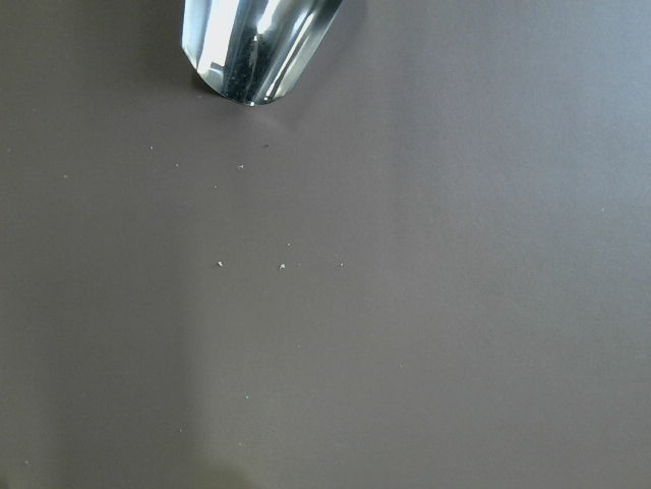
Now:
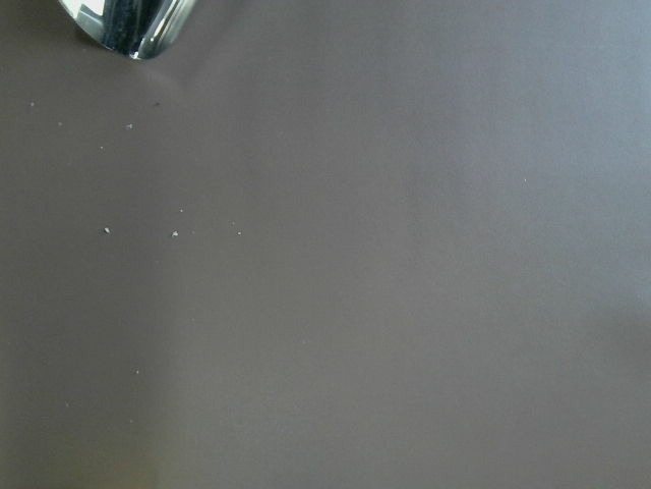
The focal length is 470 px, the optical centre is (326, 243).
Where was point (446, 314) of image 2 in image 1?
[532, 337]
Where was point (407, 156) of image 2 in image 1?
[495, 189]
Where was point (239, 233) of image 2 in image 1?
[341, 265]
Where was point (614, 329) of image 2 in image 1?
out of view
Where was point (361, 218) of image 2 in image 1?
[453, 248]
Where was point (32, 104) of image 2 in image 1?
[151, 148]
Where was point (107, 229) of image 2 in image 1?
[220, 263]
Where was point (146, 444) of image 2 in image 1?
[255, 466]
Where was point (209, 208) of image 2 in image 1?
[313, 241]
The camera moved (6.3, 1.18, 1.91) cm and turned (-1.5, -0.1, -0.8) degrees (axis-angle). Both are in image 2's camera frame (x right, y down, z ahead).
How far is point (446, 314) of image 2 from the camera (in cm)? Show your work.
In image 1: (532, 337)
Lens distortion: small
Without the rotation = (532, 337) rotated by (1.5, 0.1, 0.8) degrees = (531, 327)
Parallax in x = 531 − 446 = 85 px
Pixels from centre = 531 − 326 = 205 px
Depth = (focal length × move right − pixels from centre × move ahead) / parallax = (470 × 6.3 − 205 × 1.91) / 85 = (2961 − 391.55) / 85 = 2569.45 / 85 = 30.2 cm
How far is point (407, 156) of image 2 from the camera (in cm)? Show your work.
In image 1: (495, 189)
Lens distortion: small
Without the rotation = (495, 189) rotated by (1.5, 0.1, 0.8) degrees = (497, 179)
Parallax in x = 497 − 407 = 90 px
Pixels from centre = 497 − 326 = 171 px
Depth = (focal length × move right − pixels from centre × move ahead) / parallax = (470 × 6.3 − 171 × 1.91) / 90 = (2961 − 326.61) / 90 = 2634.39 / 90 = 29.3 cm
